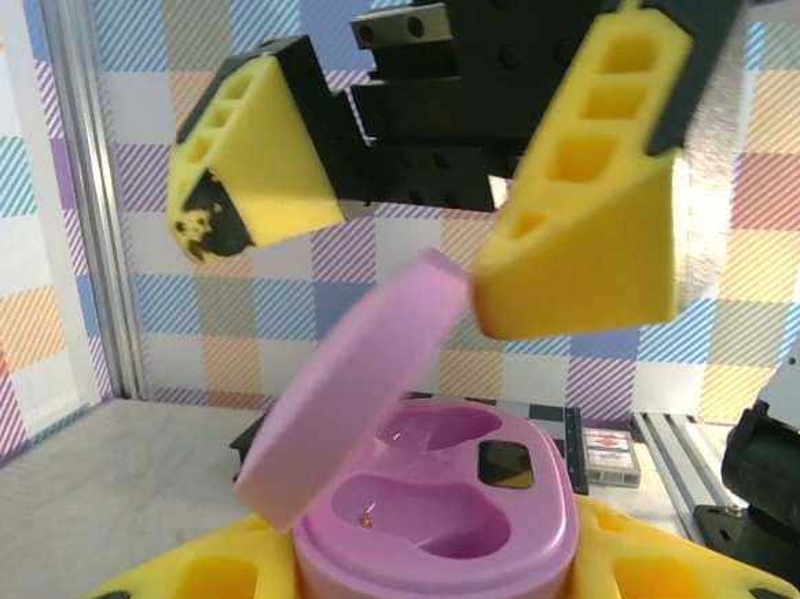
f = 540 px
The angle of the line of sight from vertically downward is 75°.
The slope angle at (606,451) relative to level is 2°.
